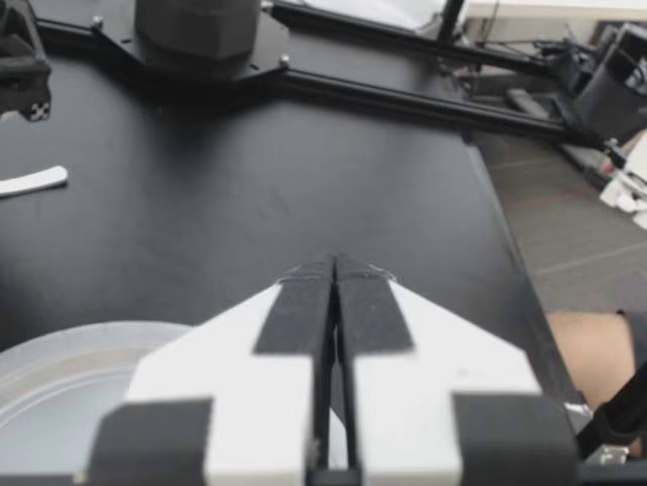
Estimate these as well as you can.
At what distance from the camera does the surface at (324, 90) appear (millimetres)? 701 mm
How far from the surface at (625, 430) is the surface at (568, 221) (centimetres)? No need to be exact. 165 cm
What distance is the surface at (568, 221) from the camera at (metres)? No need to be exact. 1.98 m
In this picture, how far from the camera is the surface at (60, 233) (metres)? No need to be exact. 0.47 m
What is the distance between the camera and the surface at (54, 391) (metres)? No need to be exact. 0.37 m
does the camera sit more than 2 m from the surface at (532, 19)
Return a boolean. false
